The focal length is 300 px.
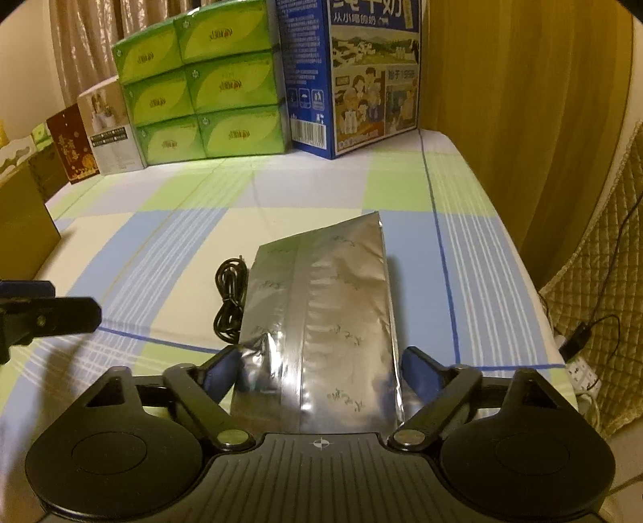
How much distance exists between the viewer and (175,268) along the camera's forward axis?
0.261 metres

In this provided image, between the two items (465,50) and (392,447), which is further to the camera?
(465,50)

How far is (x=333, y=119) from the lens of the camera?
1.169 ft

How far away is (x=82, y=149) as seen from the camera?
42.3 centimetres

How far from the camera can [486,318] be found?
0.200 meters

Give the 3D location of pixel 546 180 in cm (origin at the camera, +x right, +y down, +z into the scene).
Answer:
(49.8, -21.8, 49.1)

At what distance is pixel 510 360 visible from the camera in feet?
0.567

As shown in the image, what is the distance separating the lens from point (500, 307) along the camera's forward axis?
0.206 m

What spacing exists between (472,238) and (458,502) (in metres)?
0.271

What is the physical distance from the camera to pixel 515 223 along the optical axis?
1.909ft

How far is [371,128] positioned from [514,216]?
40.8 centimetres

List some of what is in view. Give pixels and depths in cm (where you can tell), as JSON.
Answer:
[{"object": "blue milk carton case", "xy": [354, 76], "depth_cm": 33.4}, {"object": "coiled black cable", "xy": [228, 297]}, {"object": "flat silver foil pouch", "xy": [321, 322]}]

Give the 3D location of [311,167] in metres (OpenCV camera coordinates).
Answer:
(-0.009, -0.149, 0.381)

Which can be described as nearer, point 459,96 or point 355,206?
point 355,206

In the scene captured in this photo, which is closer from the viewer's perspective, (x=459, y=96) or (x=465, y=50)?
(x=465, y=50)

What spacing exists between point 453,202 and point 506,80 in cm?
34.0

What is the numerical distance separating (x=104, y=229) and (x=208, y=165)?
0.607 feet

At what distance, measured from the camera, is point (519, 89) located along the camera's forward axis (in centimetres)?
37.9
